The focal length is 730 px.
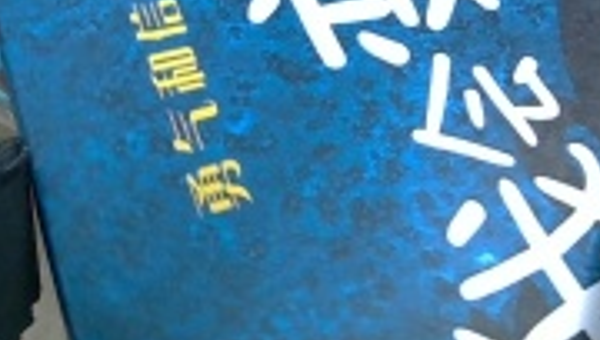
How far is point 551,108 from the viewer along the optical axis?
0.100 meters

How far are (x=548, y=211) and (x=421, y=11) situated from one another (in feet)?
0.109

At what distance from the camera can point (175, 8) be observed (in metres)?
0.098

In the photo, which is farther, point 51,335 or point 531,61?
point 51,335

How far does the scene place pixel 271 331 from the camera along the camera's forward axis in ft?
0.272

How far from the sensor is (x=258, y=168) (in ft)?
0.297

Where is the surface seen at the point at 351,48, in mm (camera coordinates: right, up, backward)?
(7, 17, -99)

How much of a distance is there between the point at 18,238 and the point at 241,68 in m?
0.035

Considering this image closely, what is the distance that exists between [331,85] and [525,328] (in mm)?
39

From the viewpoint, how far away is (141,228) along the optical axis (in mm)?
85

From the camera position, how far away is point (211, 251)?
86 millimetres

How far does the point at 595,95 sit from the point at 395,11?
3.1 centimetres

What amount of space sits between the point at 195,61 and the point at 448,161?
0.036 metres

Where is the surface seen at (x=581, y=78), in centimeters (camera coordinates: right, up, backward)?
(4.1, 1.3, -10.3)

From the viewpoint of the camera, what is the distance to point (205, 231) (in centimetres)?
8.6

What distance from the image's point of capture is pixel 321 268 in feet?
0.284

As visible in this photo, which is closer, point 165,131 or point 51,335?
point 165,131

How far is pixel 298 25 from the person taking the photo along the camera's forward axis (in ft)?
0.327

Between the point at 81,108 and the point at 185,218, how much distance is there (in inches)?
0.77

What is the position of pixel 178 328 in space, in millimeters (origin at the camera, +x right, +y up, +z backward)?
(-14, -17, -82)

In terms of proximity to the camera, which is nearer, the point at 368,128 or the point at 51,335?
the point at 368,128
